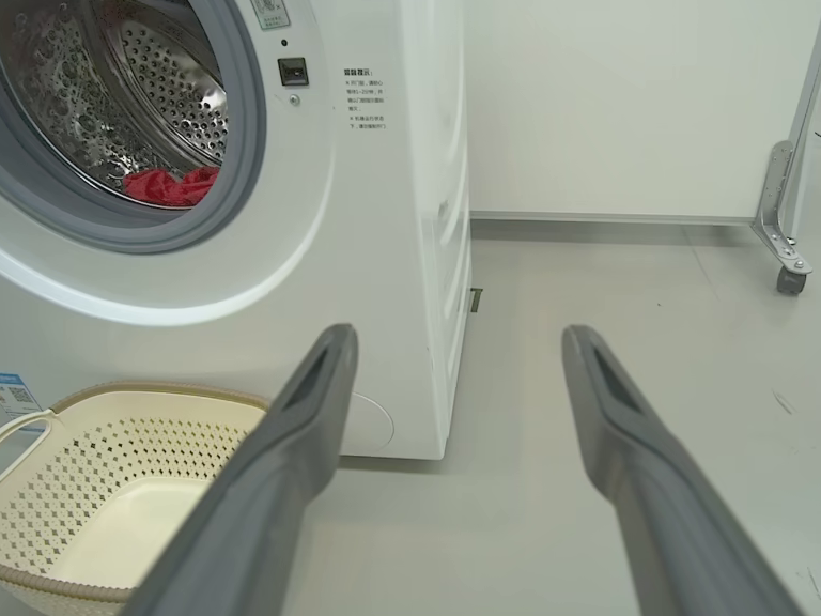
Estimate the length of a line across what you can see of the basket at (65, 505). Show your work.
Physical size: about 22.4 cm
Edge pixels: (5, 587), (157, 382)
Size in pixels = sqrt((157 - 5)^2 + (587 - 382)^2) = 255 px
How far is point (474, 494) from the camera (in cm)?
59.4
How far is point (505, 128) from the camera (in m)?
0.96
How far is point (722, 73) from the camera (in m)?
0.86
